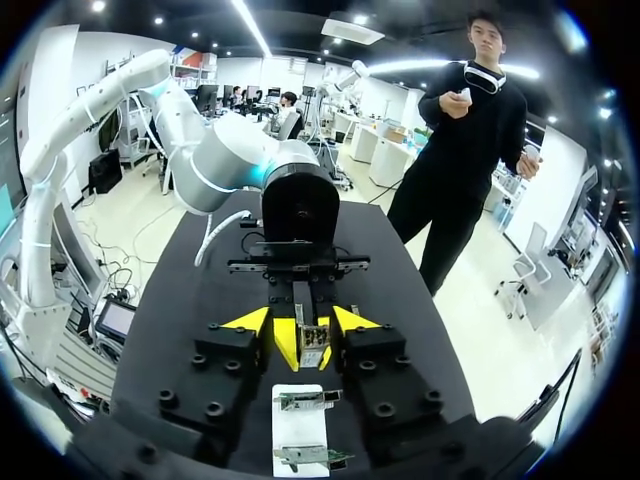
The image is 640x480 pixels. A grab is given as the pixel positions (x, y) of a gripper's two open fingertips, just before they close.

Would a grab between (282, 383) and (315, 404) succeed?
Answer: No

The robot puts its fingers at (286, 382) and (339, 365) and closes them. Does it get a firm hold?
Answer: No

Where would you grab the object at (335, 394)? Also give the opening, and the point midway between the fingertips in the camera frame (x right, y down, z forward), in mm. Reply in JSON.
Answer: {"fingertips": [[297, 376], [299, 412]], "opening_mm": 43, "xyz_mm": [-10, 169, 174]}

